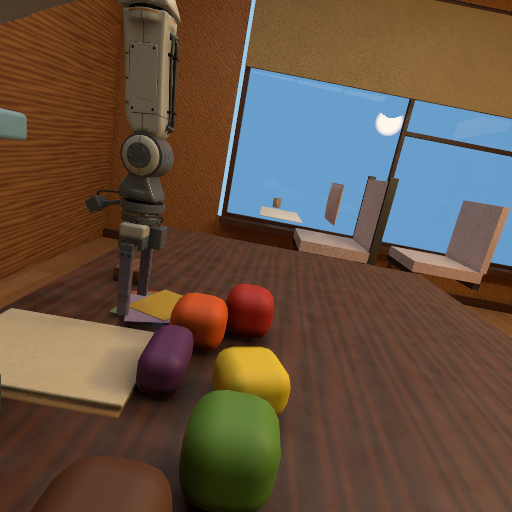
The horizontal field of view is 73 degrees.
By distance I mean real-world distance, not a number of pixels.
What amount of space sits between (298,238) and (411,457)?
2.294 metres

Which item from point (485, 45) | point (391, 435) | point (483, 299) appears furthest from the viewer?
point (483, 299)

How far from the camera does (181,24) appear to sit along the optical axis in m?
3.336

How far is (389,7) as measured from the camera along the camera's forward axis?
10.422 feet

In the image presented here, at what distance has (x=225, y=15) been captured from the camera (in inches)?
130.14

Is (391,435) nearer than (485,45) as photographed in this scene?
Yes

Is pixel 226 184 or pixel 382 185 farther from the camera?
pixel 226 184

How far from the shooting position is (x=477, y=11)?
10.373 ft

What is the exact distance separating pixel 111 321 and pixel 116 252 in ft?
1.371

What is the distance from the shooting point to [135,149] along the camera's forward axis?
0.514 meters

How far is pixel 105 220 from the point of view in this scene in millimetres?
3822

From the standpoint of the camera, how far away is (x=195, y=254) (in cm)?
110.8

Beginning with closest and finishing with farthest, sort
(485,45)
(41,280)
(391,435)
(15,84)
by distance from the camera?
1. (391,435)
2. (15,84)
3. (41,280)
4. (485,45)

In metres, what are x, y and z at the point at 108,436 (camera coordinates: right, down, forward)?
(-0.158, 0.193, 0.372)

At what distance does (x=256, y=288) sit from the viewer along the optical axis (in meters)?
0.639

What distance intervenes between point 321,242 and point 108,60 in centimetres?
262.0

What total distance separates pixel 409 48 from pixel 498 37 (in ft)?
2.644

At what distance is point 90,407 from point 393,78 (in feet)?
12.392

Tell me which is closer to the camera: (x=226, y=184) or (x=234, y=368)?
(x=234, y=368)

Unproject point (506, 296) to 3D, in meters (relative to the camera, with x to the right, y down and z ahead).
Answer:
(2.808, 0.454, 3.896)

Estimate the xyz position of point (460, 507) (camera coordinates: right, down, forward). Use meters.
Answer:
(0.217, 0.266, 0.368)

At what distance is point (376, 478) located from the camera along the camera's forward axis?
38.4 cm

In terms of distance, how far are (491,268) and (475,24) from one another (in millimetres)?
2352
